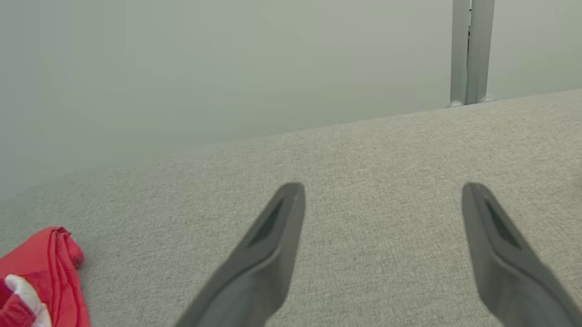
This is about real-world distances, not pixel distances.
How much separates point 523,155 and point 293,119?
476mm

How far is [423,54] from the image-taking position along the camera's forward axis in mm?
667

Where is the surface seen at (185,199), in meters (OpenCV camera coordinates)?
(-0.083, 0.029, 0.338)

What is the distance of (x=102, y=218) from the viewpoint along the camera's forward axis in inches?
13.44

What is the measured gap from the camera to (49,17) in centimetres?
64.2

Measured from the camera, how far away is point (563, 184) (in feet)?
0.826

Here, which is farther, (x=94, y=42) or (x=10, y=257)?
(x=94, y=42)

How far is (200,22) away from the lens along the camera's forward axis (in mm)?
645

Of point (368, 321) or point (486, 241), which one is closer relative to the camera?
point (486, 241)

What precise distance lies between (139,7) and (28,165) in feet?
1.157

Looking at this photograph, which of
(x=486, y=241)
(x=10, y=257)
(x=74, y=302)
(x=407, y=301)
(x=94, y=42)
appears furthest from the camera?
(x=94, y=42)

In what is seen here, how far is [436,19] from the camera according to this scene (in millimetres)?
639

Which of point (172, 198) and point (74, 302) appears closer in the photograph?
point (74, 302)

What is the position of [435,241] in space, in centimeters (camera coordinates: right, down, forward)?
(9.0, 4.9, 23.4)

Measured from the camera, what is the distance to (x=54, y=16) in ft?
2.108

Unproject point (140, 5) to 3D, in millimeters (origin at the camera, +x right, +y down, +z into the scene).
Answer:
(-219, -235, 634)

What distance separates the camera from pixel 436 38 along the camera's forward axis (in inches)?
25.73

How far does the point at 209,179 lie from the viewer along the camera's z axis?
360 mm

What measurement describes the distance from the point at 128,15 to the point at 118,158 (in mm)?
252

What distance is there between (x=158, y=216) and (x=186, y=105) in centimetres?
41.7

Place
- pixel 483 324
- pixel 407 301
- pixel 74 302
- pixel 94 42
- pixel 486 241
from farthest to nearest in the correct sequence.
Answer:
pixel 94 42, pixel 74 302, pixel 407 301, pixel 483 324, pixel 486 241

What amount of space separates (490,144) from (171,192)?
0.275 m

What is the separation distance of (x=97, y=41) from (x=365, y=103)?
43.6 cm
